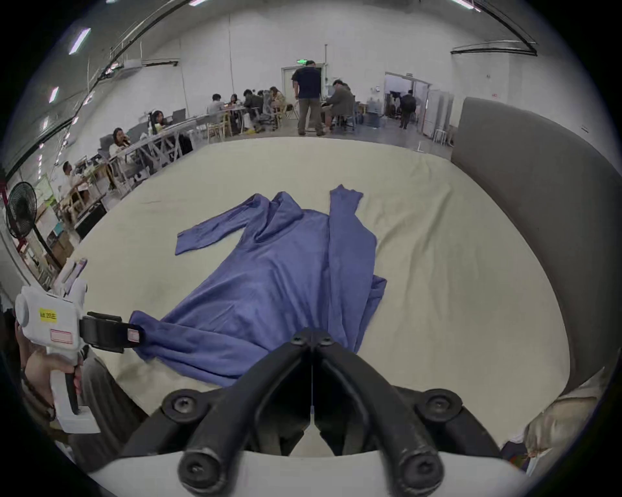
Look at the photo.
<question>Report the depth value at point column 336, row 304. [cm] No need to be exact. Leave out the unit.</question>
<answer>27</answer>
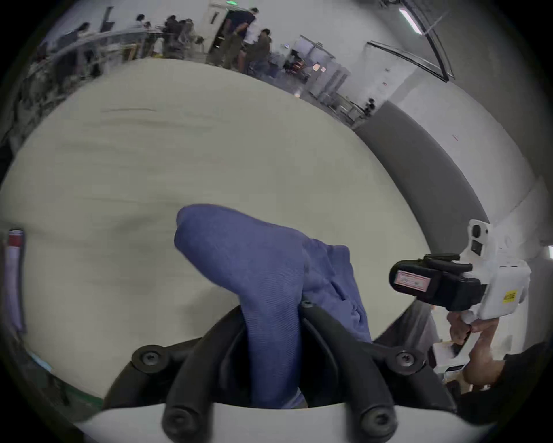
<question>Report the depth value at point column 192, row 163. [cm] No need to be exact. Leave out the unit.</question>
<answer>26</answer>
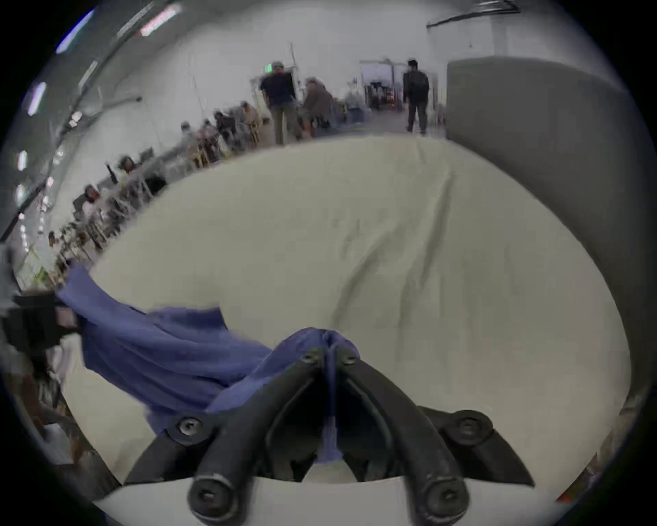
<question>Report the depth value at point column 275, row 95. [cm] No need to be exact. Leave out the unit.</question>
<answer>235</answer>
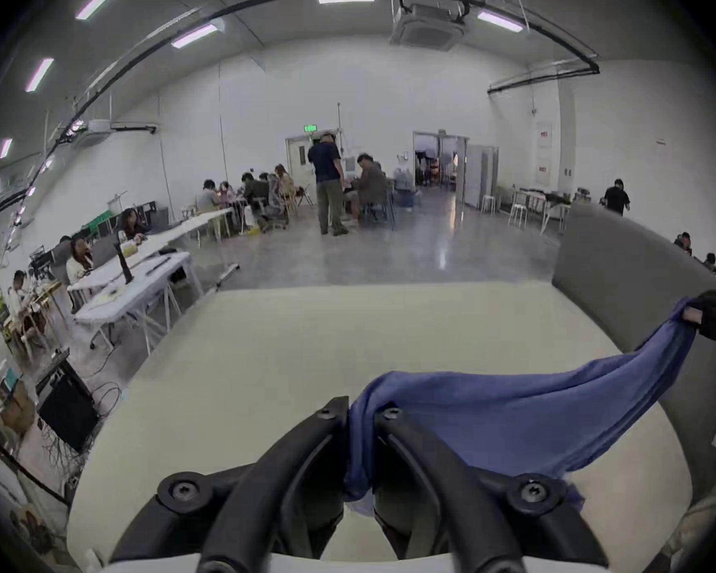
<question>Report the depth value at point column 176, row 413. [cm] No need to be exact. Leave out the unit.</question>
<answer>48</answer>
